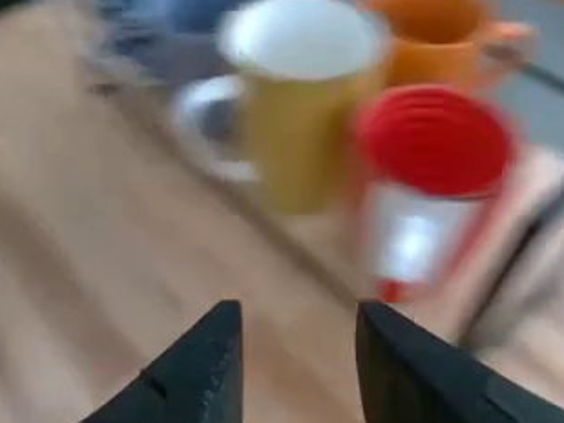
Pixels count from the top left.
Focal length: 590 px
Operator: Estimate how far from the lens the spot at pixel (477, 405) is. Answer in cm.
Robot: 6.8 cm
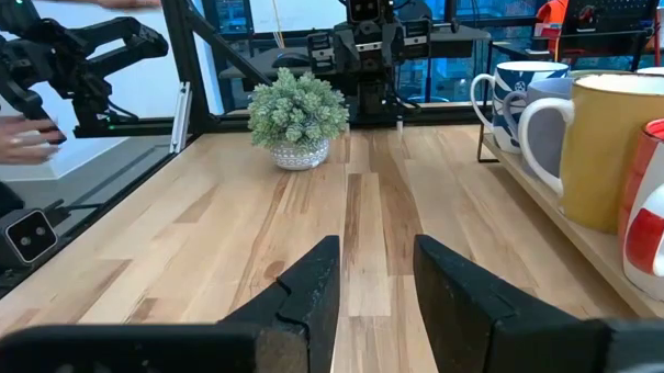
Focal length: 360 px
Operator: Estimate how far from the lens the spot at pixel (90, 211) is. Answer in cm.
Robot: 47.5 cm
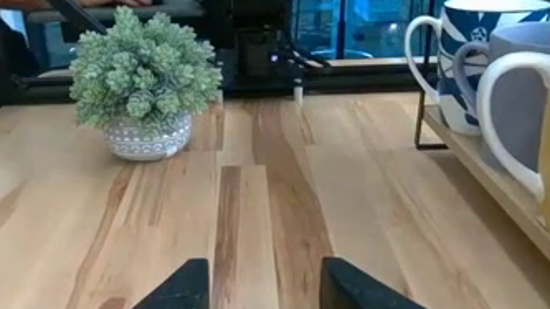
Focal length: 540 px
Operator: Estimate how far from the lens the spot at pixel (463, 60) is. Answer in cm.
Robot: 45.7 cm
